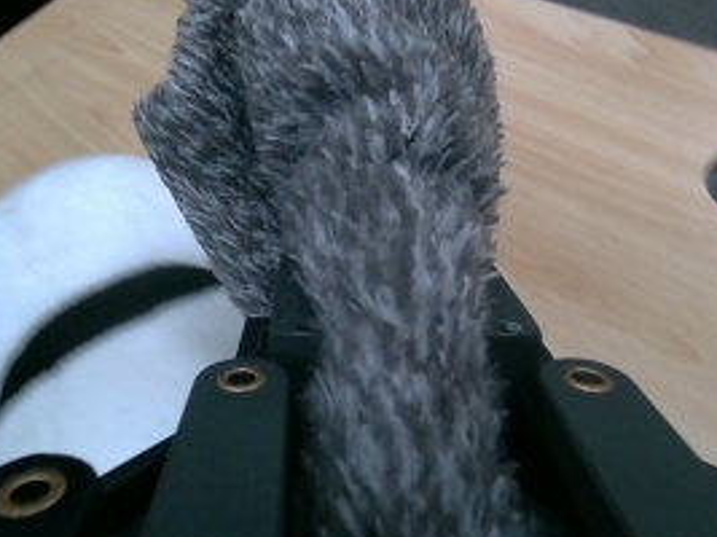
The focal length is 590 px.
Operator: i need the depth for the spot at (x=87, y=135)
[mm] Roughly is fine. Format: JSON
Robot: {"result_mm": 406}
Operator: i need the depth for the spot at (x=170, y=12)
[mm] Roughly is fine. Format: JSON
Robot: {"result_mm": 469}
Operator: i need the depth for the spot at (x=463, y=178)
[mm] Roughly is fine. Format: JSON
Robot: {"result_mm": 89}
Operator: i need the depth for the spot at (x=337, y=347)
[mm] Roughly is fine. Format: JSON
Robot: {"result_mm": 77}
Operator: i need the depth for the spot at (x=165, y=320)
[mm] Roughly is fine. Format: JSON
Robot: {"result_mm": 179}
